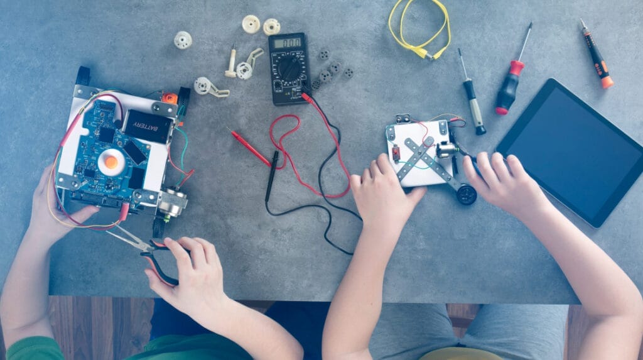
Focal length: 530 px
[INFO] the pliers depth: 89.0 centimetres
[INFO] the screwdriver with red handle seen at (511, 81) depth: 91.6 centimetres
[INFO] point (237, 291) depth: 94.6 centimetres
